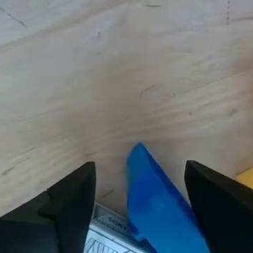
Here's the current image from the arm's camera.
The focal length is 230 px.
Work out how far the gripper fingertips are from the printed card near (110, 226). Tell me briefly. -> Estimated at 3.4 cm.
